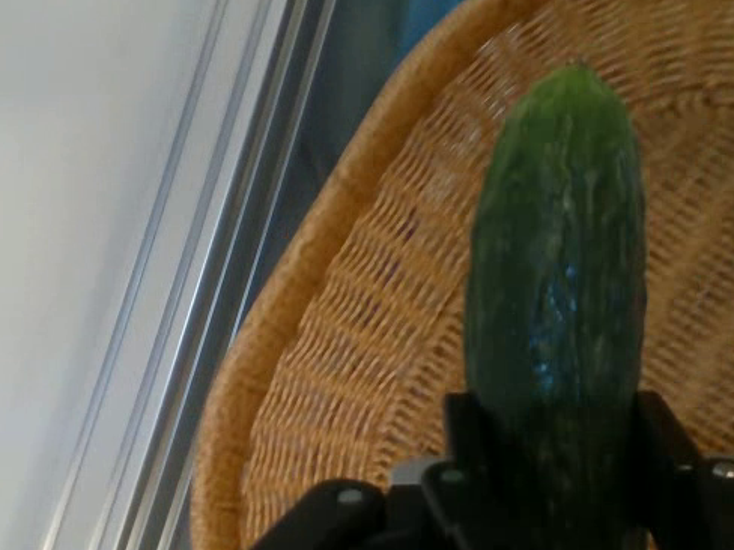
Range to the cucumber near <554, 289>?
Approximately 6.2 inches
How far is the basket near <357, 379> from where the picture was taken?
Approximately 15.6 inches
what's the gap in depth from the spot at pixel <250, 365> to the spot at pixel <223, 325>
Approximately 4.9 inches
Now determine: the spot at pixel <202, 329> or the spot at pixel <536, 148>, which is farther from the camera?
The spot at pixel <202, 329>
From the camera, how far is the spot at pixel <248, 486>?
Approximately 14.9 inches
